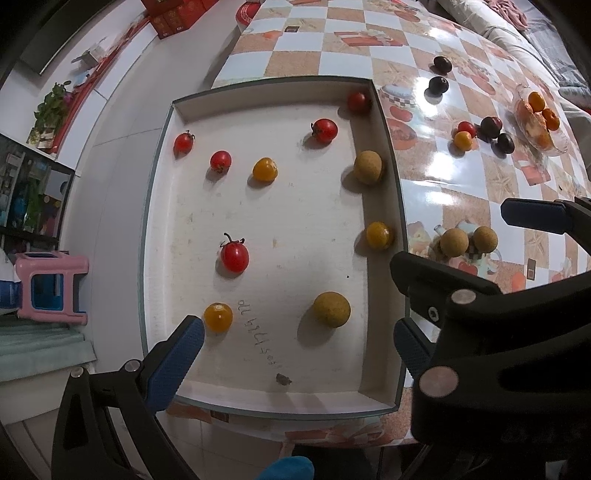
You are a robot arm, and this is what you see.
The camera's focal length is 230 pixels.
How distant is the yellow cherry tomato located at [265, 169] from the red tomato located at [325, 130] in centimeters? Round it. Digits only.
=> 6
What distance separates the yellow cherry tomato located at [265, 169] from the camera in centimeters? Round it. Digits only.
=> 18
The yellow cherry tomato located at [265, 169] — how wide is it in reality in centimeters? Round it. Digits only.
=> 2
